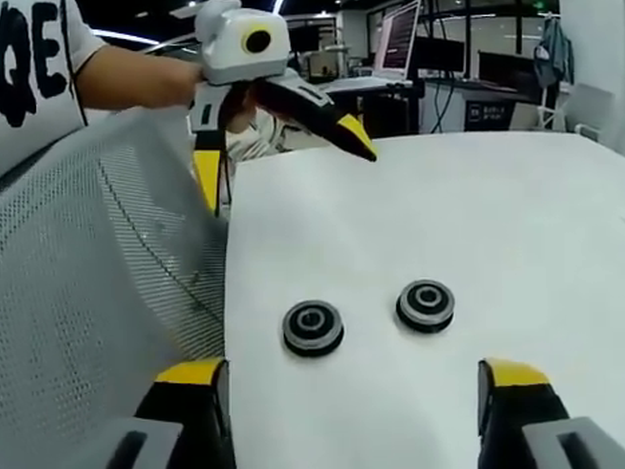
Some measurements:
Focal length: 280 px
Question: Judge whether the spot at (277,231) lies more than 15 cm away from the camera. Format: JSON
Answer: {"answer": true}

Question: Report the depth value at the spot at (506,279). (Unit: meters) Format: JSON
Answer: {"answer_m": 0.217}

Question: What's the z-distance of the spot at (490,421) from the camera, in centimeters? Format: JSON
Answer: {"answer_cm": 5.9}

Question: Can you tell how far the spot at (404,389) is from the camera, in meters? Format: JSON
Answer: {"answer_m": 0.157}

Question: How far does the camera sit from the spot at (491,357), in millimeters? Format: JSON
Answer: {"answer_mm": 160}

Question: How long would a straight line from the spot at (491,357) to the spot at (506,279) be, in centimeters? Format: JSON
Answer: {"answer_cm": 9.0}

